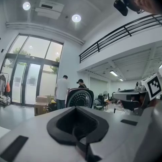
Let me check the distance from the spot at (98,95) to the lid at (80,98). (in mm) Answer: 4261 mm
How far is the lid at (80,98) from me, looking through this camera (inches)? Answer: 15.3 in
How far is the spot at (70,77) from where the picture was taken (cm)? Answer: 299.0 cm
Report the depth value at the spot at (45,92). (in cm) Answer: 229.1 cm
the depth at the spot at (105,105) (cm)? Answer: 341.4 cm
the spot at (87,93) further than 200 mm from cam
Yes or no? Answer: yes
